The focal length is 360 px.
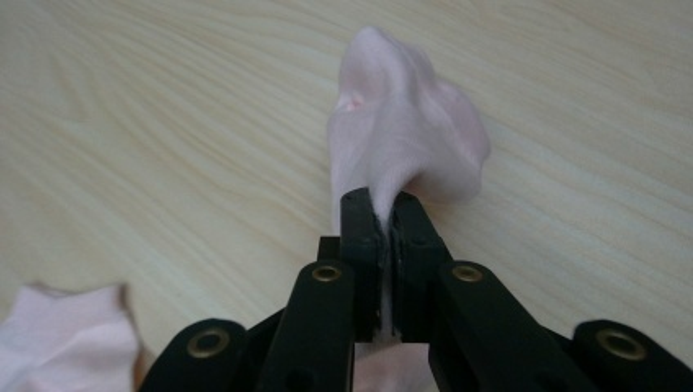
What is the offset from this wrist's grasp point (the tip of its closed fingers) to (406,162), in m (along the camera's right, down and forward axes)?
(0.011, -0.017, 0.003)

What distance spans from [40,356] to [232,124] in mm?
157

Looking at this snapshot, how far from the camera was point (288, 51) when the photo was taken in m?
0.213

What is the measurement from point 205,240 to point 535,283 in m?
0.163

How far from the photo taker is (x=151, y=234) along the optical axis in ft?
0.643

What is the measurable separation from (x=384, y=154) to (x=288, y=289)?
9.1cm

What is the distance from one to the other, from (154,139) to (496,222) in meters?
0.197

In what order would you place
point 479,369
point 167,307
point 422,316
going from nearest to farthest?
point 479,369
point 422,316
point 167,307

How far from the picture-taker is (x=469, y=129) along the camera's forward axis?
0.172 metres

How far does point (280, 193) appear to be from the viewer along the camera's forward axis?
0.189 m

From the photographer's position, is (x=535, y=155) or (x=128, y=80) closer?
(x=535, y=155)

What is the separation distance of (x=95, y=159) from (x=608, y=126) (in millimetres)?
284

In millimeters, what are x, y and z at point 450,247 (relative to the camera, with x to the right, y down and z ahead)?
(49, 24, 167)

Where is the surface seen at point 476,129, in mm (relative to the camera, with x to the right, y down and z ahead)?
(64, -32, 174)

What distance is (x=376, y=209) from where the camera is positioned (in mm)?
103

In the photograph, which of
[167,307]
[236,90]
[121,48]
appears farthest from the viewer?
[121,48]

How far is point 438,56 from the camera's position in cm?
19.5

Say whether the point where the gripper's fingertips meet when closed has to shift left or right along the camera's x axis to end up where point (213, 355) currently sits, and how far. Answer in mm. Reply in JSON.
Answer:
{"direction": "left", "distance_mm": 29}

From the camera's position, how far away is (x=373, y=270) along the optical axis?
0.258ft

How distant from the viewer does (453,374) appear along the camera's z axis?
63 mm

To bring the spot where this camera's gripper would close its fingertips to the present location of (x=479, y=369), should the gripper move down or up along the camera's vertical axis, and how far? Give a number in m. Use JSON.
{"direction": "down", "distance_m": 0.019}

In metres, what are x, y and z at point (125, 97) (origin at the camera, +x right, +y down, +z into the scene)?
(-0.141, -0.063, 0.226)

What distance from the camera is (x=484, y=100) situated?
18.3 cm

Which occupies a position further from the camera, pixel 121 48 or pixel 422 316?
pixel 121 48

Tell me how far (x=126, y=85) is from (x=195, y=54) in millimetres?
50

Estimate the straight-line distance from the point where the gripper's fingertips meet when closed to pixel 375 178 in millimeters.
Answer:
13

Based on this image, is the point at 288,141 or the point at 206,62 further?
the point at 206,62
